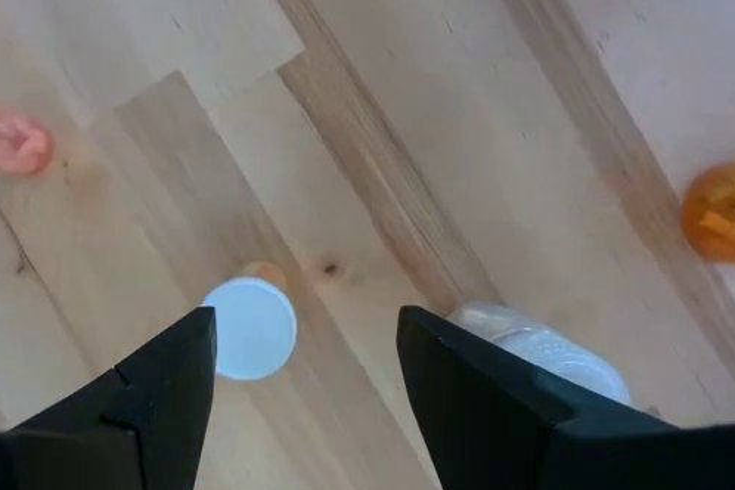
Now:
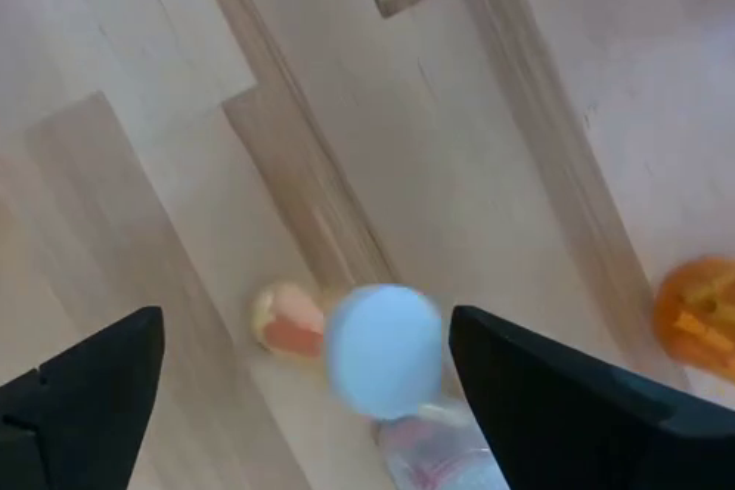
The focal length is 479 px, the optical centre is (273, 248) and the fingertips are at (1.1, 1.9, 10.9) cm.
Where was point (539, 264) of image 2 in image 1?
[568, 183]
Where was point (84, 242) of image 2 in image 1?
[174, 200]
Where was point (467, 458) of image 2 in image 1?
[527, 332]
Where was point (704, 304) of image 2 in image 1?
[728, 202]
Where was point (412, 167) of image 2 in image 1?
[447, 109]
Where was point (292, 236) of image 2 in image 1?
[348, 180]
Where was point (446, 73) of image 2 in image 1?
[469, 21]
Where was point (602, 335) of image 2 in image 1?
[634, 242]
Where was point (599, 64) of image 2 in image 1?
out of view
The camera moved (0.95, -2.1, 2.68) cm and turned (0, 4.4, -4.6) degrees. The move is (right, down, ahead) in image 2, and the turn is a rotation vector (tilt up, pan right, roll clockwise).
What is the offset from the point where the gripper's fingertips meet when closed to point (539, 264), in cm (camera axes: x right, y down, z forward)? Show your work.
In image 1: (568, 183)
Lens distortion: small
Corrected for the turn = (568, 183) rotated by (0, -4.4, 4.6) degrees = (523, 207)
Parallax in y = 207 - 264 = -57 px
Pixels from centre = 207 - 248 = -41 px
Depth = (focal length · move down - pixels from centre · move ahead) / parallax = (479 · (-2.1) - (-41) · 2.68) / (-57) = (-1005.9 - (-109.88)) / (-57) = -896.02 / (-57) = 15.7 cm
Right of the camera = (x - centre x) · depth / focal length = (539 - 273) · 15.7 / 479 = 8.7 cm
Down from the camera = (y - centre y) · depth / focal length = (264 - 248) · 15.7 / 479 = 0.5 cm
Offset = (right, down, depth) - fingertips = (8.7, 0.5, 15.7) - (1.1, 1.9, 10.9) = (7.6, -1.4, 4.8) cm
Between the fingers? no
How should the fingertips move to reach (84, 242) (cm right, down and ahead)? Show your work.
In image 1: (174, 200)
Lens distortion: small
Corrected for the turn = (174, 200) rotated by (0, -4.4, 4.6) degrees = (139, 190)
Parallax in x = 139 - 84 = 55 px
Pixels from centre = 139 - 273 = -134 px
Depth = (focal length · move right - pixels from centre · move ahead) / parallax = (479 · 0.95 - (-134) · 2.68) / 55 = (455.05 - (-359.12)) / 55 = 814.17 / 55 = 14.8 cm
Right of the camera = (x - centre x) · depth / focal length = (84 - 273) · 14.8 / 479 = -5.8 cm
Down from the camera = (y - centre y) · depth / focal length = (242 - 248) · 14.8 / 479 = -0.2 cm
Offset = (right, down, depth) - fingertips = (-5.8, -0.2, 14.8) - (1.1, 1.9, 10.9) = (-6.9, -2.1, 3.9) cm
Between the fingers? no
